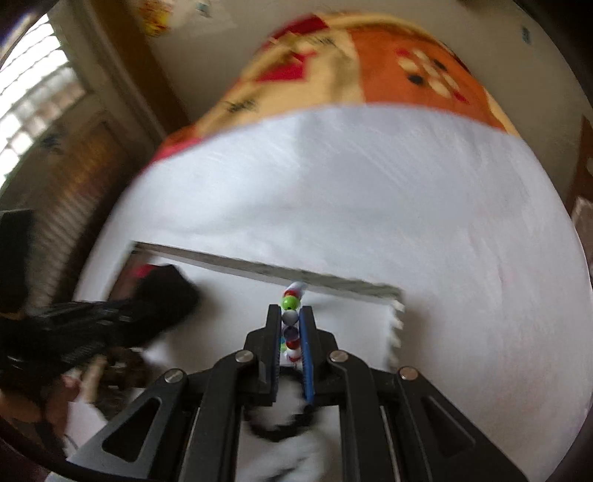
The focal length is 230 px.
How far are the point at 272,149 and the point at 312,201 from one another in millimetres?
88

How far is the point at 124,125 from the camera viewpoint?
44.5 cm

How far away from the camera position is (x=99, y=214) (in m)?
0.441

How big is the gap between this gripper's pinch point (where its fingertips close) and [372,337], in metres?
0.083

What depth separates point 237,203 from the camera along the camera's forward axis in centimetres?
26.2

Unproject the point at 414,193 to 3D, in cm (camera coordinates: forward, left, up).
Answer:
(20.0, -13.1, 6.1)

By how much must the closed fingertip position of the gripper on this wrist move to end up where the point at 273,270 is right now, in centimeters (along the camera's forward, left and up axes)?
(6.1, 1.2, 2.2)

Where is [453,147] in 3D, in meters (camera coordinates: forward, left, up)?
(0.185, -0.190, 0.121)

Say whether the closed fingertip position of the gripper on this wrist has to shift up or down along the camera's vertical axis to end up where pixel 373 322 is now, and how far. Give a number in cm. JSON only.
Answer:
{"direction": "down", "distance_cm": 2.0}

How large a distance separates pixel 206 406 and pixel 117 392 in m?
0.249

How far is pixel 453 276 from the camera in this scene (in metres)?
0.168

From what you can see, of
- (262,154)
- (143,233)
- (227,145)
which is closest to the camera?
(262,154)

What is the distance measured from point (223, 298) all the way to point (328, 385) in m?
0.176

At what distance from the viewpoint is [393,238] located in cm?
20.1

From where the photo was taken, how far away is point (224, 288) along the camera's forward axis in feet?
0.746

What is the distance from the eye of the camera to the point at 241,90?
306 mm

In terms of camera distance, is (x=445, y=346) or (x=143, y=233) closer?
(x=445, y=346)

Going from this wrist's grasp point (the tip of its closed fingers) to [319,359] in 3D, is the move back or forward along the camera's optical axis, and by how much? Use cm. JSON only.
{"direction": "back", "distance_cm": 5.5}

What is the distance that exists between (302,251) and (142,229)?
11.30 inches

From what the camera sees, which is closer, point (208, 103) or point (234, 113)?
point (234, 113)

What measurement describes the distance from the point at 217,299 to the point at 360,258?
0.486ft

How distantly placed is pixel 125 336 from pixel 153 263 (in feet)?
0.447

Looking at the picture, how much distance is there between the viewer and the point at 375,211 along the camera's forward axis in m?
0.211

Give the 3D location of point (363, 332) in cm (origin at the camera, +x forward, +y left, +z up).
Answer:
(16.9, -6.2, -6.4)

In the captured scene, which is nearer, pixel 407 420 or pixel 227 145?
pixel 407 420

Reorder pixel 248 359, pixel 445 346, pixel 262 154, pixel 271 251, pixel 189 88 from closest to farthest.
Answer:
pixel 248 359, pixel 445 346, pixel 271 251, pixel 262 154, pixel 189 88

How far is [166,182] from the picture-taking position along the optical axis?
1.063 ft
